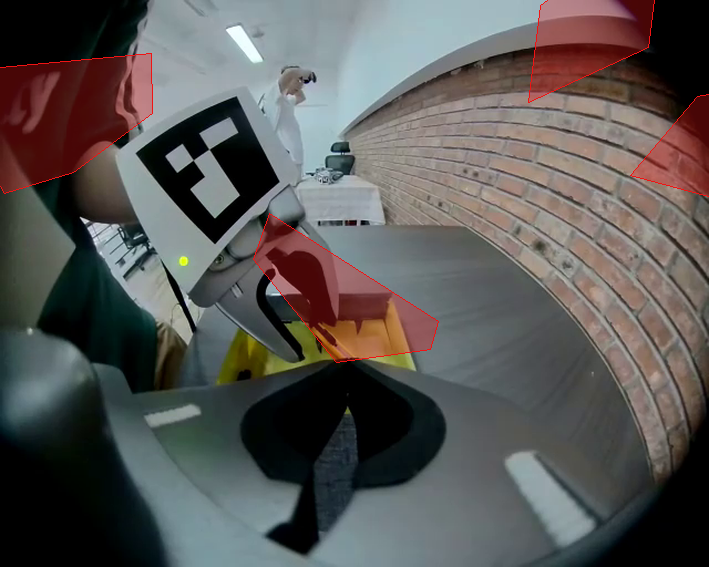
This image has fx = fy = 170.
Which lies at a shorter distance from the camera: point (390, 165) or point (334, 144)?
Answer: point (390, 165)
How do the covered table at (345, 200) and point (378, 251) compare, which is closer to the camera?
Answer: point (378, 251)
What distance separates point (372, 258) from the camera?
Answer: 14.9 in
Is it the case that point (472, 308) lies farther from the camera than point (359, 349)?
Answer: yes
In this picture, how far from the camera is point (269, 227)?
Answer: 3.6 in
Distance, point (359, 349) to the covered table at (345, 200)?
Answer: 45.3 in
